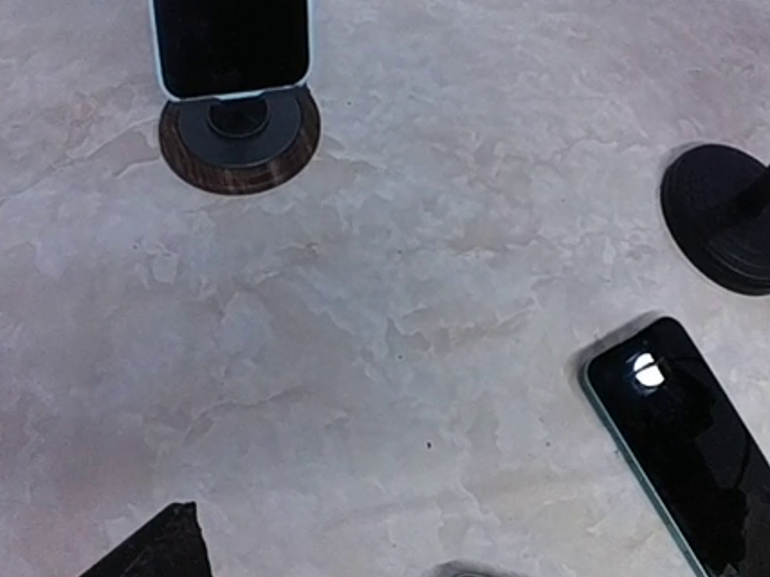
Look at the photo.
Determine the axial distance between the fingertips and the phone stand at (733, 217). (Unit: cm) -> 28.7
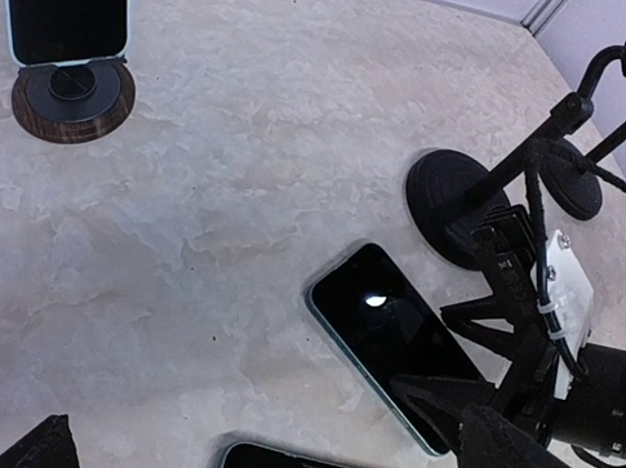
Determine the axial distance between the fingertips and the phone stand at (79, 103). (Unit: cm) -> 23.9
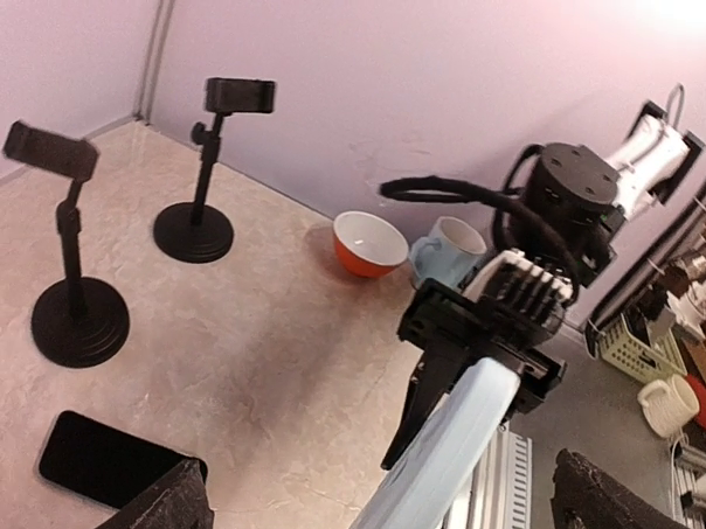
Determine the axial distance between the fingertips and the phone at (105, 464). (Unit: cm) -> 11.6
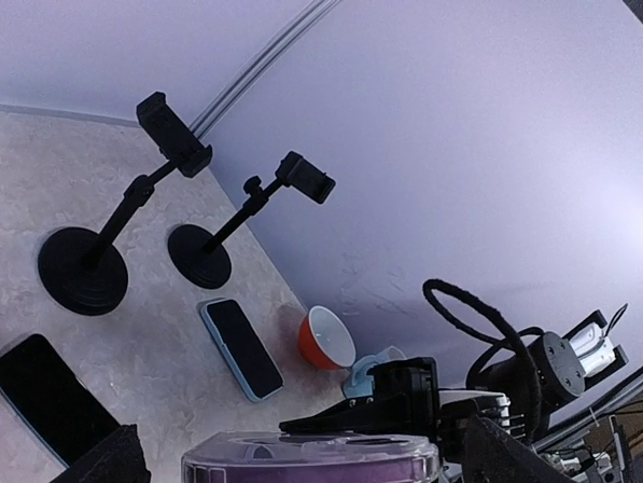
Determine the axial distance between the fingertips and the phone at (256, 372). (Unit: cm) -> 31.8
